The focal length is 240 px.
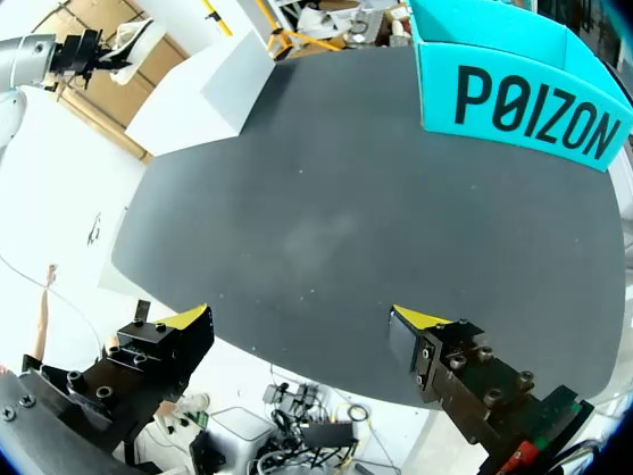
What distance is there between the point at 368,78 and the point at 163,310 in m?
1.695

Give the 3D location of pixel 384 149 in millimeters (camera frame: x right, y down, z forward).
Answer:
(104, -131, 334)

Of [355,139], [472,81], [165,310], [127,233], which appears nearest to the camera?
[472,81]

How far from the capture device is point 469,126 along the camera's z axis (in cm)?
27.0

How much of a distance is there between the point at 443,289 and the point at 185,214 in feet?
1.547

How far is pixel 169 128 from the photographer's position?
46.3 centimetres

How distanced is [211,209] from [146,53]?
1.147 ft

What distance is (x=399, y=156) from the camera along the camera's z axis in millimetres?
322

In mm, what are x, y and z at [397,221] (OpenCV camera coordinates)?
(102, -20, 292)

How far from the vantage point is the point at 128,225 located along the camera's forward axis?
0.535 m

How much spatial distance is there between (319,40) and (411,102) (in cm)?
228.5

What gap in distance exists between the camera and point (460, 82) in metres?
0.209

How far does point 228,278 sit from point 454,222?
0.328 metres

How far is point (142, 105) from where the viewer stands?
0.979m

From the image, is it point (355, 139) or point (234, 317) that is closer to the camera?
point (234, 317)

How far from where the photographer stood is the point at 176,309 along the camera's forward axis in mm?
367

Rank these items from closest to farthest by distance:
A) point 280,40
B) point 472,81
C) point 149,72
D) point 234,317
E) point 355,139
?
point 472,81 < point 234,317 < point 355,139 < point 149,72 < point 280,40

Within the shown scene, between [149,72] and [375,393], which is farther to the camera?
[149,72]

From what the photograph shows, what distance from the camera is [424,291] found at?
252 mm

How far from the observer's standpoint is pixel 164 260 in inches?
16.61

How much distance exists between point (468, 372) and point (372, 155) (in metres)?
0.331

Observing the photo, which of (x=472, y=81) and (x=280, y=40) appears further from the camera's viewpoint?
(x=280, y=40)

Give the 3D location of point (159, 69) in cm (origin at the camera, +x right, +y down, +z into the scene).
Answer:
(-98.2, -105.7, 99.5)
